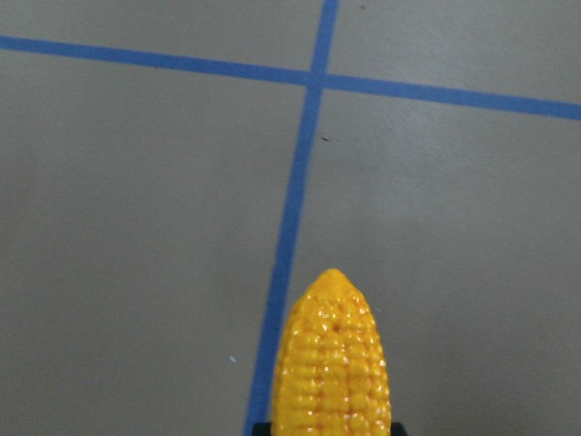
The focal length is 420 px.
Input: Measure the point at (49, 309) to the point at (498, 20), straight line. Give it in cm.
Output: 31.4 centimeters.
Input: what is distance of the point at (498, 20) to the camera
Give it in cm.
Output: 25.9 centimeters.
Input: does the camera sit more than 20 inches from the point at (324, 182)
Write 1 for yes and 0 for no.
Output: 0
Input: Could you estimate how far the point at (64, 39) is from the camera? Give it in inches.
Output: 11.0 inches.
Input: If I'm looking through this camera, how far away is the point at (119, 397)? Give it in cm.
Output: 21.2 centimeters.
